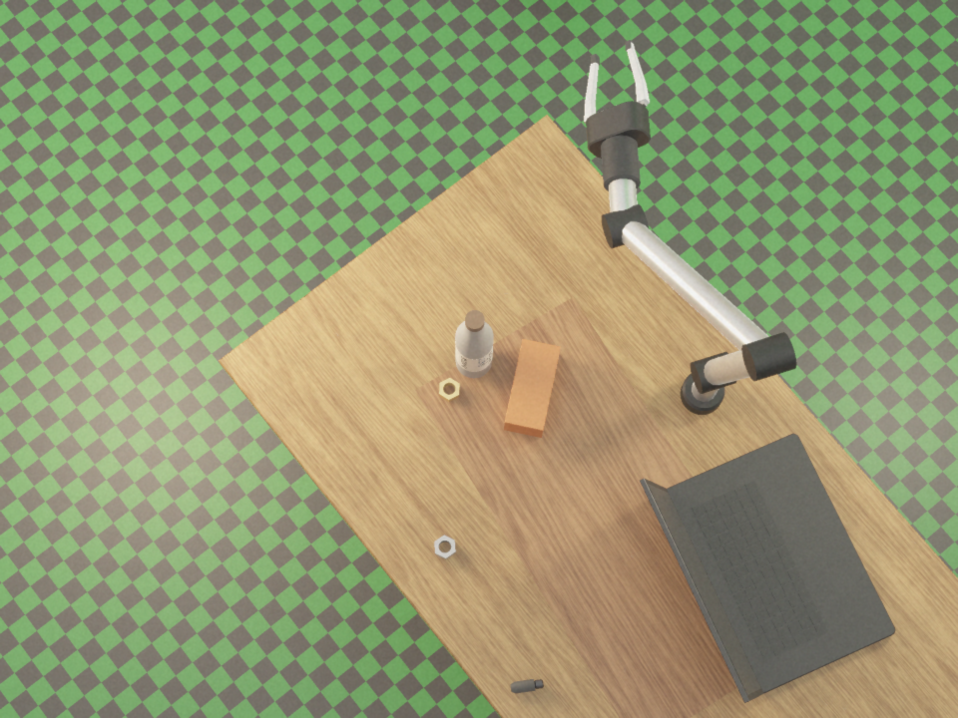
3D dist the nut at [441, 540] to the point at [705, 546] (m) = 0.42
more distant: the point at [798, 392] or the box at [532, 388] = point at [798, 392]
the nut at [441, 540] depth from viewpoint (m) = 2.61
distance from the plug at [526, 685] to the box at [532, 388] (m) = 0.47
camera-to-plug at [526, 685] distance (m) = 2.55
